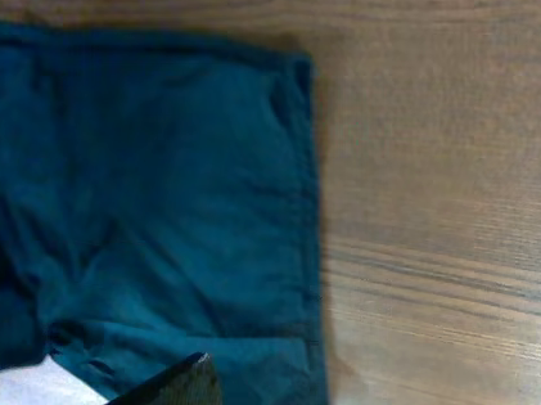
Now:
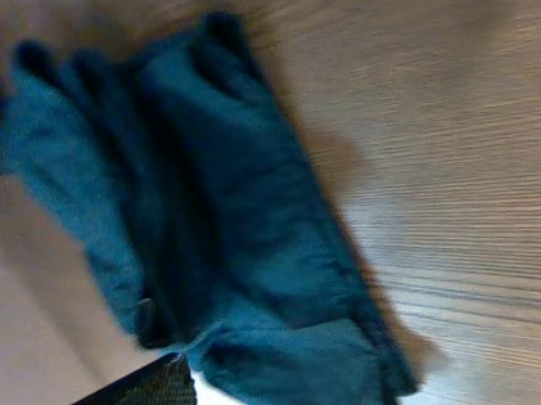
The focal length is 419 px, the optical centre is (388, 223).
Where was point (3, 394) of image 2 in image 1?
out of view
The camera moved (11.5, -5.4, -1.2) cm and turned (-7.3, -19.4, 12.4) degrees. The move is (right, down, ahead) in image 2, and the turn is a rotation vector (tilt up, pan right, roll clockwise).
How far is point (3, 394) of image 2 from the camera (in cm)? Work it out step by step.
In image 1: out of view, so can't triangulate
Depth by eye ≈ 74.4 cm
